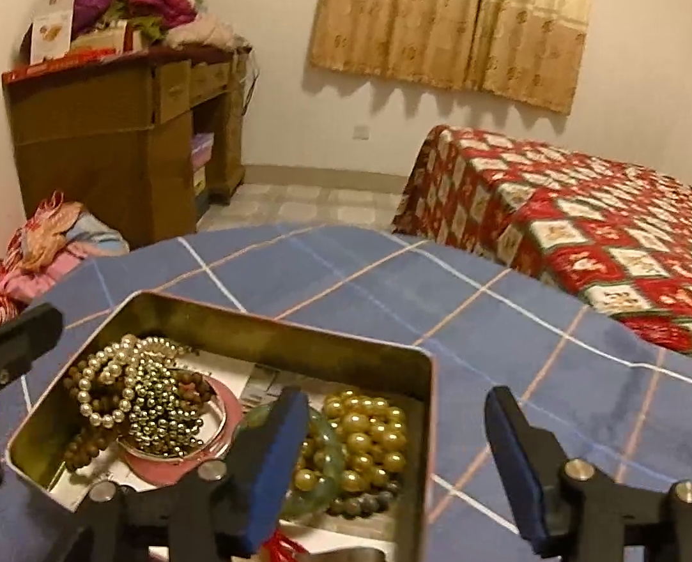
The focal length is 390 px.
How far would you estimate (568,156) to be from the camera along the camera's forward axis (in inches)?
44.41

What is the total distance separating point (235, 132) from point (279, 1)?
0.754 meters

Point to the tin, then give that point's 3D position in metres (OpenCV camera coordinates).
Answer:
(276, 329), at (-0.041, 0.029, 0.230)

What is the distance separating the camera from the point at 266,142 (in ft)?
6.951

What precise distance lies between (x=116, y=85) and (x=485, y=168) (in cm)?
98.8

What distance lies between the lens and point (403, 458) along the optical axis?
0.194m

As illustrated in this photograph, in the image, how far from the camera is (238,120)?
6.218ft

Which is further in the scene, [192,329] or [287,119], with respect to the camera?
[287,119]

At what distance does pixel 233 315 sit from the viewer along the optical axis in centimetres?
23.1

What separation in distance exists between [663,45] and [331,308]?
2.861 m

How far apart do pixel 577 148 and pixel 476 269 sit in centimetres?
229.3

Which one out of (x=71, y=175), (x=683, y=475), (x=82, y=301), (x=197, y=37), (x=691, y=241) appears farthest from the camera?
(x=197, y=37)

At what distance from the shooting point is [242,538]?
61 mm

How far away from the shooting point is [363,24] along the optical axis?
1.695 metres

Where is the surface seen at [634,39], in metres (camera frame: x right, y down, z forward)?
(1.721, -1.556, 1.587)

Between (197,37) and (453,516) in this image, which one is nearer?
(453,516)

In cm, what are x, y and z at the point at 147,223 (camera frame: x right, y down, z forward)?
(-60.7, -17.7, 107.4)

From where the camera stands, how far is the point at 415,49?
69.09 inches
